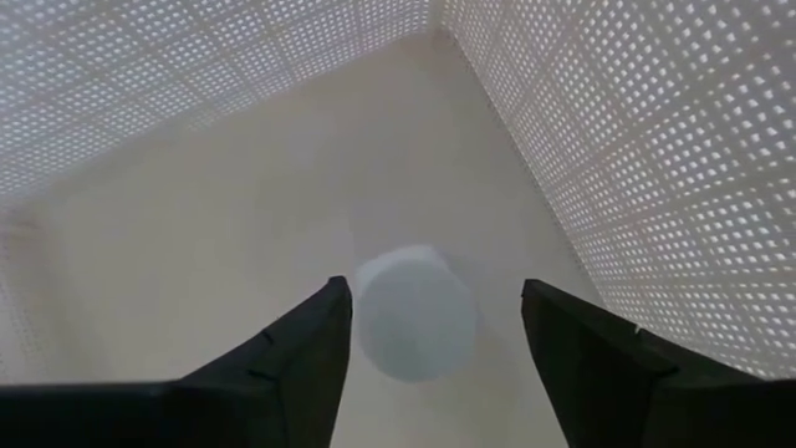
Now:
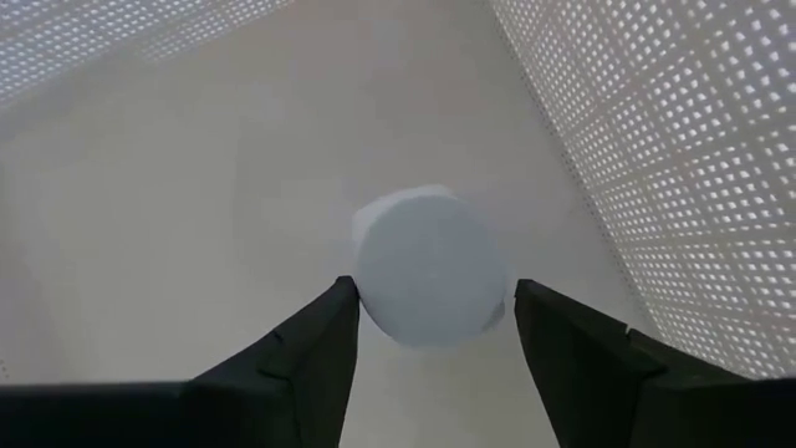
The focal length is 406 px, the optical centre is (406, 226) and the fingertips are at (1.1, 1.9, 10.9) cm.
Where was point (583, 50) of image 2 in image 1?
[577, 104]
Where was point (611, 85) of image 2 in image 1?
[606, 135]
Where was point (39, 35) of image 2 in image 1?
[107, 119]
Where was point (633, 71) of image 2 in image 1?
[630, 122]
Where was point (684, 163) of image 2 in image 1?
[684, 208]
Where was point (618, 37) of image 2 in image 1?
[615, 91]
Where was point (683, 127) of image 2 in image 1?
[681, 174]
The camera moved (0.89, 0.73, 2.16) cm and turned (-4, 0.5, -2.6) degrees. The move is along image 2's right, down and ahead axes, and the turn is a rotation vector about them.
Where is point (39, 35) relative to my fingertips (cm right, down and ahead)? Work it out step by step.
In image 1: (107, 119)
Lens distortion: small
Without the rotation = (107, 119) rotated by (4, -0.5, 2.6) degrees = (101, 73)
Parallax in x = 101 - 39 = 62 px
Pixels from centre = 101 - 406 = -305 px
Depth = (focal length * move right - pixels from centre * move ahead) / parallax = (406 * 0.89 - (-305) * 2.16) / 62 = (361.34 - (-658.8)) / 62 = 1020.14 / 62 = 16.5 cm
Right of the camera ~ -15.1 cm
Down from the camera ~ -7.9 cm
Offset = (right, down, depth) - fingertips = (-15.1, -7.9, 16.5) - (1.1, 1.9, 10.9) = (-16.2, -9.8, 5.6) cm
Between the fingers? no
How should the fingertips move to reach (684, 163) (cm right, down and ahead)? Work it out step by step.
In image 1: (684, 208)
Lens distortion: small
Without the rotation = (684, 208) rotated by (4, -0.5, 2.6) degrees = (681, 192)
Parallax in y = 192 - 163 = 29 px
Pixels from centre = 192 - 226 = -34 px
Depth = (focal length * move down - pixels from centre * move ahead) / parallax = (406 * 0.73 - (-34) * 2.16) / 29 = (296.38 - (-73.44)) / 29 = 369.82 / 29 = 12.8 cm
Right of the camera = (x - centre x) * depth / focal length = (684 - 406) * 12.8 / 406 = 8.8 cm
Down from the camera = (y - centre y) * depth / focal length = (163 - 226) * 12.8 / 406 = -2.0 cm
Offset = (right, down, depth) - fingertips = (8.8, -2.0, 12.8) - (1.1, 1.9, 10.9) = (7.7, -3.9, 1.9) cm
Between the fingers? no
